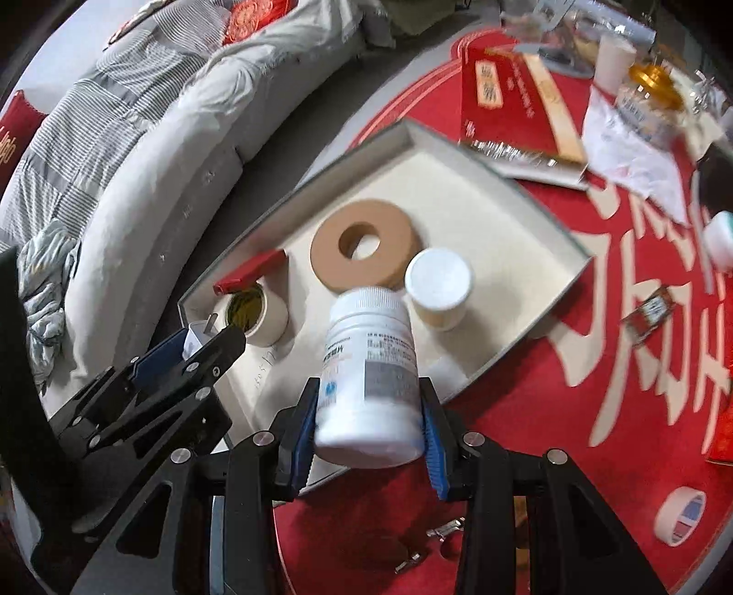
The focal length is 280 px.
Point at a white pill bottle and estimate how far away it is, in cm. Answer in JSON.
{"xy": [370, 408], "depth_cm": 8.6}
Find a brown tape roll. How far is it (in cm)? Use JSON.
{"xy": [339, 234], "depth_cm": 21.4}
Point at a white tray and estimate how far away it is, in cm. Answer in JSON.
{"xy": [525, 259], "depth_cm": 18.7}
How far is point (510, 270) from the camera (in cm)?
18.8
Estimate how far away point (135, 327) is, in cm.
61.4
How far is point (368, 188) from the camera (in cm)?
24.4
